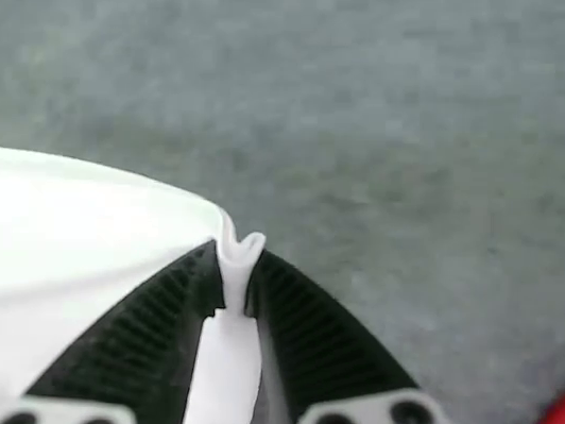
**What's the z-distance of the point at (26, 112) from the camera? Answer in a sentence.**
Looking through the camera, the point at (26, 112) is about 15.6 cm away.

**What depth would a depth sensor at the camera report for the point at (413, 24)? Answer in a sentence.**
The distance between the camera and the point at (413, 24) comes out to 15.4 cm.

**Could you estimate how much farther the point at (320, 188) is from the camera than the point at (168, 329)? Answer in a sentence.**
From the viewpoint, the point at (320, 188) is farther than the point at (168, 329) by approximately 7.4 cm.

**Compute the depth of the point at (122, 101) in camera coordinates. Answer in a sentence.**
The z-distance from the camera to the point at (122, 101) is 15.7 cm.

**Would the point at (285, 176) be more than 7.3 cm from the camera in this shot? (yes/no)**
yes

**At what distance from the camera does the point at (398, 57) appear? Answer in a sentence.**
From where the picture was taken, the point at (398, 57) is about 15.8 cm away.

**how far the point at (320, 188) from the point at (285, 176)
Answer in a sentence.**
The estimated distance from the point at (285, 176) to the point at (320, 188) is 1.3 cm.

